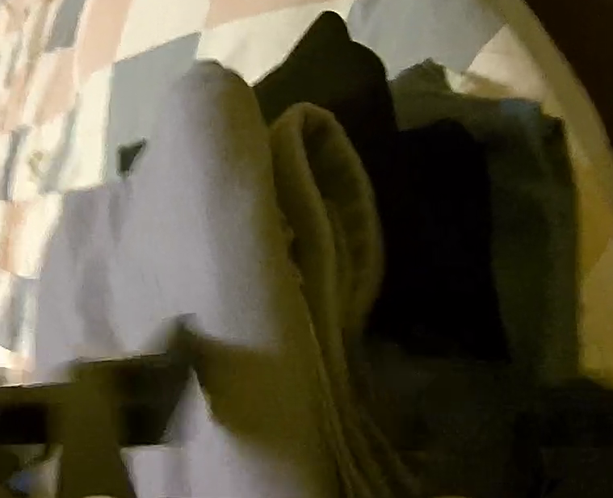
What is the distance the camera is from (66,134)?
798 mm

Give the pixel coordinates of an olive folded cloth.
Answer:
(332, 202)

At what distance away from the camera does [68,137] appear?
2.563 feet

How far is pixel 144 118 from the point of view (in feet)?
1.851

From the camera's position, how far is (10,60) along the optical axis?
1.102 meters

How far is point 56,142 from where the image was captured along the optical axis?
0.844m

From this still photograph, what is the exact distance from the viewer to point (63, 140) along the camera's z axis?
2.647 ft
